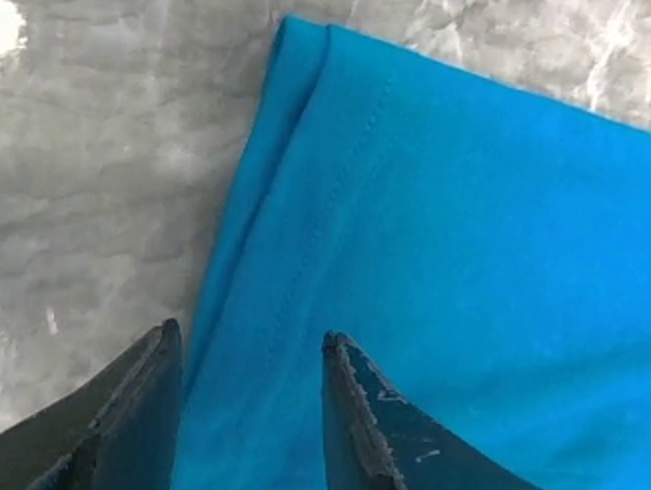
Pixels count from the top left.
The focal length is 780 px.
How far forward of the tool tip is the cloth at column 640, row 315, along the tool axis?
about 3.5 cm
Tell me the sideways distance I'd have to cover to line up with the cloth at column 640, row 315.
right 9.7 cm
